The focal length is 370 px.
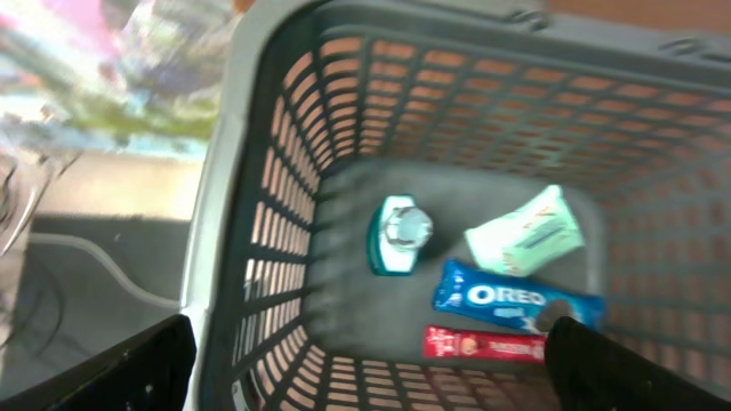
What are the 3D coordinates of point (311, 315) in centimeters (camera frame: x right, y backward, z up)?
(-6.3, -41.3, -12.2)

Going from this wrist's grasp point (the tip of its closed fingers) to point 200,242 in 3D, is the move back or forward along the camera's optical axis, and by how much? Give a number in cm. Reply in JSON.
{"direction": "forward", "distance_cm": 8.4}

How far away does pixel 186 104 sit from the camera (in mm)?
785

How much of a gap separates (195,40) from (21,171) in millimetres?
967

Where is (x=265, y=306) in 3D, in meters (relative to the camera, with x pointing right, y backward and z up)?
(-0.077, -0.276, -0.075)

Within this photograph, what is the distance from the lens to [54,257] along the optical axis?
1.071 meters

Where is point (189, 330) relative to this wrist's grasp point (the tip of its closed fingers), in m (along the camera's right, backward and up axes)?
(-0.045, 0.000, 0.001)

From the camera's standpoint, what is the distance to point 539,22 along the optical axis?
22.4 centimetres

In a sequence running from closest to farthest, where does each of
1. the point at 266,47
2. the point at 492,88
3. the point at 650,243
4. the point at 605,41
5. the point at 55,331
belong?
1. the point at 266,47
2. the point at 605,41
3. the point at 492,88
4. the point at 650,243
5. the point at 55,331

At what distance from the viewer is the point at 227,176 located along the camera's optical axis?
18.7 centimetres

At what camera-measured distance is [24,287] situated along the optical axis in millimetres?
1056

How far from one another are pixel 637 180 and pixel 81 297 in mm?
1315

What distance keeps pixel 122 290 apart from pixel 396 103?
1.083 meters

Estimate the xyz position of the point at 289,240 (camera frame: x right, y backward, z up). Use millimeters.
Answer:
(-69, -325, -30)

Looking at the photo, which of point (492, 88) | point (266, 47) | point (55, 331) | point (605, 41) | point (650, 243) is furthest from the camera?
point (55, 331)

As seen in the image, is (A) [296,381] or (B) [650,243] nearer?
(A) [296,381]

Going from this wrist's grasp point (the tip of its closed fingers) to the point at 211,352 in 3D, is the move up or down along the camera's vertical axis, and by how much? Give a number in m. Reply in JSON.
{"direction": "down", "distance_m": 0.037}

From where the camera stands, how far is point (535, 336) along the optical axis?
0.426 metres

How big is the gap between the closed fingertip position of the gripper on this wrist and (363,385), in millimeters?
272

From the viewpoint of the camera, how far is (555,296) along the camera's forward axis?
427 mm

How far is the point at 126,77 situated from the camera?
2.324 ft

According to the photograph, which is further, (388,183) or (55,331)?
(55,331)

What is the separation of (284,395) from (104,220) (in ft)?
3.586

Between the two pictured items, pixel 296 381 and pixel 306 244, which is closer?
pixel 296 381

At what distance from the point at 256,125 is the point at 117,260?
1.112 m

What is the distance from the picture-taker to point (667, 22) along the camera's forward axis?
518 millimetres

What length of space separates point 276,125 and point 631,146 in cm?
32.6
